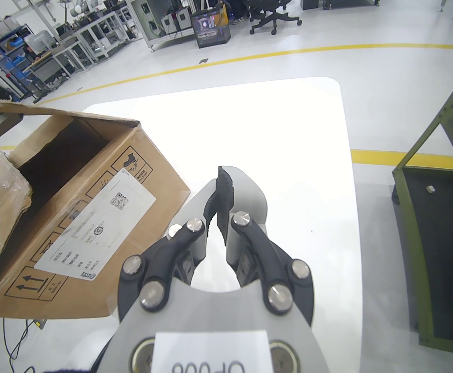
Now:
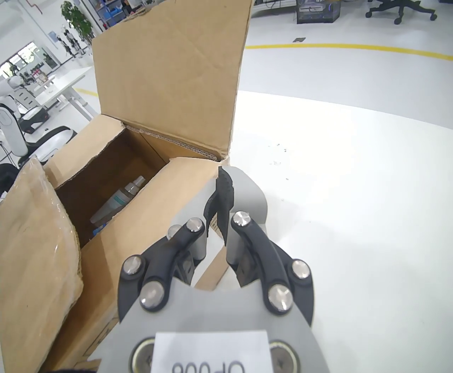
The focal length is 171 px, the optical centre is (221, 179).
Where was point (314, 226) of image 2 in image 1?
[213, 151]
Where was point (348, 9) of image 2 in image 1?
[236, 30]
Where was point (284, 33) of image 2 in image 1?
[190, 57]
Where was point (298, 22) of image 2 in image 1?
[199, 46]
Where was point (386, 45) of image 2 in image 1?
[269, 52]
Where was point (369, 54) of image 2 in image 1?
[258, 61]
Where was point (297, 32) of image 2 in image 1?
[201, 55]
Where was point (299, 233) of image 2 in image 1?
[205, 159]
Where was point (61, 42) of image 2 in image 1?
out of view
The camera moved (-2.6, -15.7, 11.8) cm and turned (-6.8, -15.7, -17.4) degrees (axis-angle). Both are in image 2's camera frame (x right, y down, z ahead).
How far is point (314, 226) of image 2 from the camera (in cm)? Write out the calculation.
In image 1: (213, 151)
Lens distortion: small
With the camera's turn undone = (213, 151) rotated by (6.8, 15.7, 17.4) degrees = (273, 135)
Shift in y = 135 − 226 = -91 px
Pixels from centre = 135 − 179 = -44 px
Depth = (focal length × move down − pixels from centre × move ahead) / shift = (171 × (-15.7) − (-44) × 11.8) / (-91) = (-2684.7 − (-519.2)) / (-91) = -2165.5 / (-91) = 23.8 cm
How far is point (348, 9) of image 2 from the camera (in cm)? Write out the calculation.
In image 1: (236, 30)
Lens distortion: too large to triangulate
Depth ≈ 189.1 cm
